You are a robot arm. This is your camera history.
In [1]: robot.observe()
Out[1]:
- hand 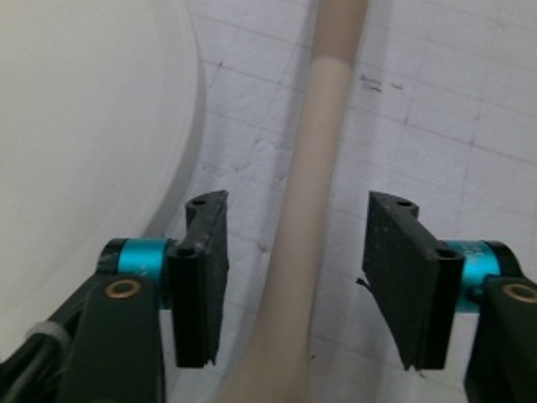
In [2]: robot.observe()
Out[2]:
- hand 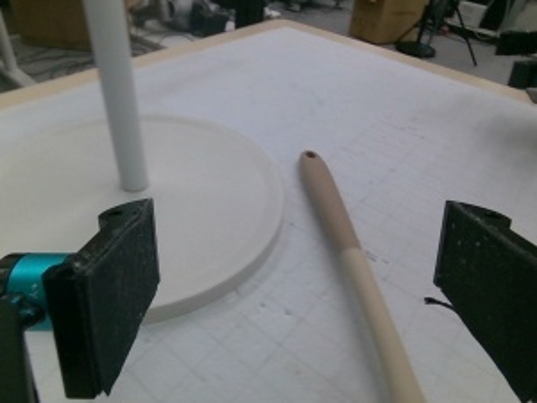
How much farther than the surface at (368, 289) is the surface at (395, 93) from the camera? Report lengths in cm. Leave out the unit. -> 26
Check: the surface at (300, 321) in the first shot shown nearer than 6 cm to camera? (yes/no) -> No
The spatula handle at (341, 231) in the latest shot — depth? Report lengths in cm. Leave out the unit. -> 25
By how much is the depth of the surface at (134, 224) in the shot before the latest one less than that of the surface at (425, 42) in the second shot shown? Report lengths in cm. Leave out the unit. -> 297
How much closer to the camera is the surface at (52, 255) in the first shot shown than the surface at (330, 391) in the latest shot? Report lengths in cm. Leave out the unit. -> 7
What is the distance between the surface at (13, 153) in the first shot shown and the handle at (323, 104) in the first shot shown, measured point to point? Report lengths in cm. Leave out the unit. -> 10
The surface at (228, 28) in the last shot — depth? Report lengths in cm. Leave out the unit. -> 251
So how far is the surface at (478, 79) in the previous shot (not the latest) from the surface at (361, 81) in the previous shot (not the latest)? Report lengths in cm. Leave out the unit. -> 4
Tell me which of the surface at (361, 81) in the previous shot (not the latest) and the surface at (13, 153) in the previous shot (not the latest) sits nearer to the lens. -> surface at (13, 153) in the previous shot (not the latest)
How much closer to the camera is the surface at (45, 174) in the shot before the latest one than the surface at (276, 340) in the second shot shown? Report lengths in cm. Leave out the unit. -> 8
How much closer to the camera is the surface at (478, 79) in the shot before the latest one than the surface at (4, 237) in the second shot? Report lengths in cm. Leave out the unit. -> 8
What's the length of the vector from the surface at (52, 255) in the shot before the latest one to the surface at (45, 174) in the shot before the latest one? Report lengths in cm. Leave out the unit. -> 3
